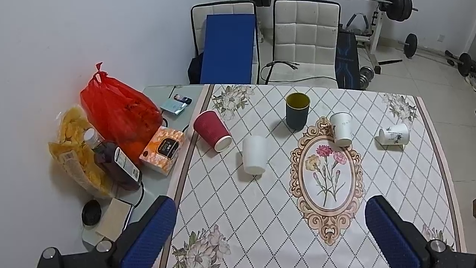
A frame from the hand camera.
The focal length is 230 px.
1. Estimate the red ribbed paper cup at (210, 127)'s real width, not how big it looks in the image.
0.079m
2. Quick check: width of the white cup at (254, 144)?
0.066m
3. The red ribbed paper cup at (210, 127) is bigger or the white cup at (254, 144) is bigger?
the red ribbed paper cup
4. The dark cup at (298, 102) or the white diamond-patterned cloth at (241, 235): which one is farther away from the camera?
the dark cup
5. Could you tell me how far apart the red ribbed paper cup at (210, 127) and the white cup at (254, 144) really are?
0.147m
